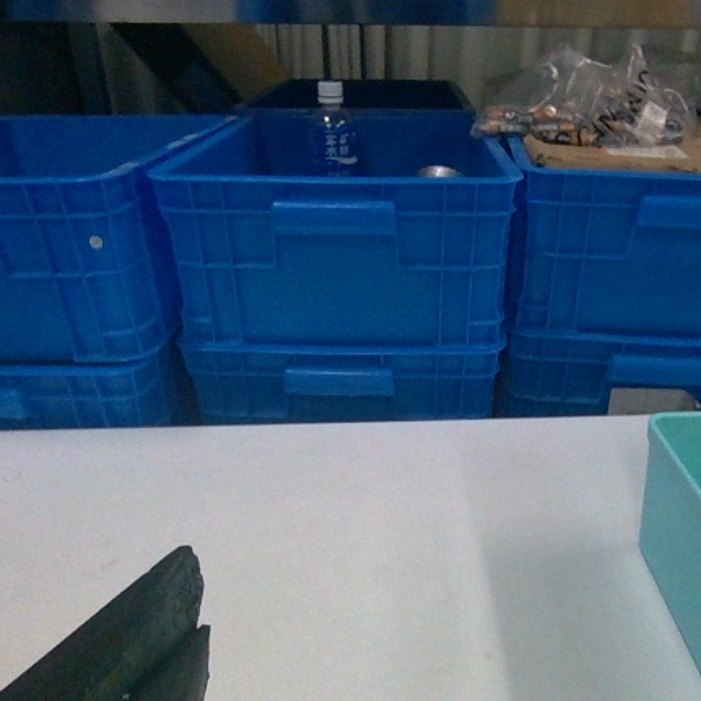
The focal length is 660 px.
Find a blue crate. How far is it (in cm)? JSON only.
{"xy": [379, 259], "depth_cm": 57.1}
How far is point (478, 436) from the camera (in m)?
0.58
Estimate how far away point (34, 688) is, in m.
0.07
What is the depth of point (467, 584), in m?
0.43
